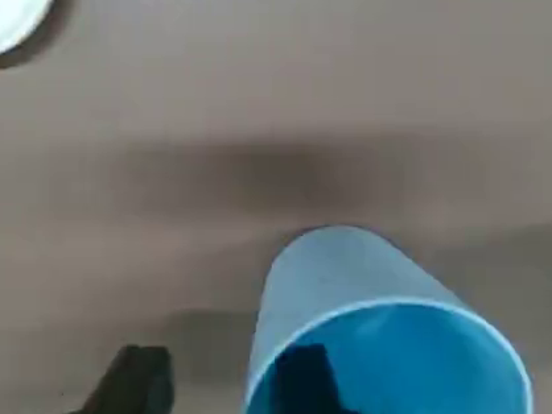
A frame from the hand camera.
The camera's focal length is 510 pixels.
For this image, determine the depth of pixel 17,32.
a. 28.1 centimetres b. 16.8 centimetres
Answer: b
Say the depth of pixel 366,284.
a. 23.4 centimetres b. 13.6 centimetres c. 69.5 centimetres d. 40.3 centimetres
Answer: b
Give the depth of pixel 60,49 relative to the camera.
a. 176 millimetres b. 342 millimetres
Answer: a
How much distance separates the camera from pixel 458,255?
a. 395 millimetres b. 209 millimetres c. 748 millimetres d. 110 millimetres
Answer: b
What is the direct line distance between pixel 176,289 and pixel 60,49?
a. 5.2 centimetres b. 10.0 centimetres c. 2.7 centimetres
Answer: b
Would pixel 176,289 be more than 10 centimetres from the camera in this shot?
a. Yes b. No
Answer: a
